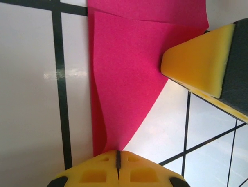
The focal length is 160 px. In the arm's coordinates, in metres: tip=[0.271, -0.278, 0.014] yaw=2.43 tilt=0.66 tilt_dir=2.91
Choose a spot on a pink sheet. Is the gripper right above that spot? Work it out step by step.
Pink sheet: at (127, 78)
Going straight down, the gripper lands at: (113, 154)
Gap right in the image ≈ 0.008 m
Gap up in the image ≈ 0.045 m
Image right, in the arm's axes = (cos(yaw), sin(yaw)) = (cos(2.43), sin(2.43)) = (-0.757, 0.653)
Image up, in the arm's axes = (-sin(yaw), cos(yaw)) = (-0.653, -0.757)
Move = gap right × image right + gap up × image up = 0.008 × (-0.757, 0.653) + 0.045 × (-0.653, -0.757) = (-0.035, -0.029) m
Goal = tip + move = (0.271, -0.278) + (-0.035, -0.029) = (0.236, -0.307) m
Distance to move = √((-0.035)² + (-0.029)²) = 0.045 m
Lined up (within 0.02 m)? 0.045 ≥ 0.02, so no
